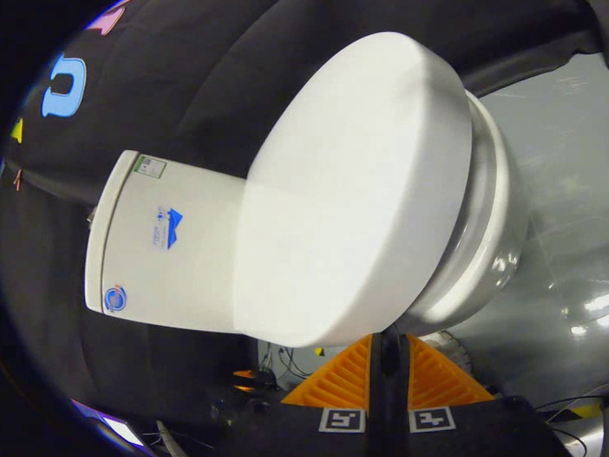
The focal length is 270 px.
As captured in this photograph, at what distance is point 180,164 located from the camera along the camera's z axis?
0.500 meters

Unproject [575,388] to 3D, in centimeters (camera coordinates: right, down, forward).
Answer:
(42.7, 33.7, 19.1)

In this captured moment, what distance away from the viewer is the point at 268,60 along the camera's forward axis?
1.697 ft

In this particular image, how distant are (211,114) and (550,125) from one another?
0.850m

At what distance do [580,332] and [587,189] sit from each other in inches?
12.01

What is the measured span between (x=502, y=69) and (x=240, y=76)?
0.679 m

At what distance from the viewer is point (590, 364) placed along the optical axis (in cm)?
18.8

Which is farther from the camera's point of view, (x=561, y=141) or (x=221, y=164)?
(x=221, y=164)

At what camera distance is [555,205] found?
326 mm

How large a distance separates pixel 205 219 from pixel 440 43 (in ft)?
2.211

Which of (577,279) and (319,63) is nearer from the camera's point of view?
(577,279)

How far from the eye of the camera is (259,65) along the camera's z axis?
20.91 inches

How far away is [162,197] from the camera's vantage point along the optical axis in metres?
0.465

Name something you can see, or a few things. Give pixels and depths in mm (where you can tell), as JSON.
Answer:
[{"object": "toilet lid", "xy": [349, 188]}, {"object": "tank", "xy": [164, 242], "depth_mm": 446}, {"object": "bowl", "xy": [493, 228]}]

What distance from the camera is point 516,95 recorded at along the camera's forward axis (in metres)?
0.420

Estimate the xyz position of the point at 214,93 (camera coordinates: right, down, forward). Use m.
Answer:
(-0.270, -0.395, 0.606)

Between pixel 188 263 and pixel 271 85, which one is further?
pixel 271 85

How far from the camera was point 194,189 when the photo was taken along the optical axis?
0.500 meters
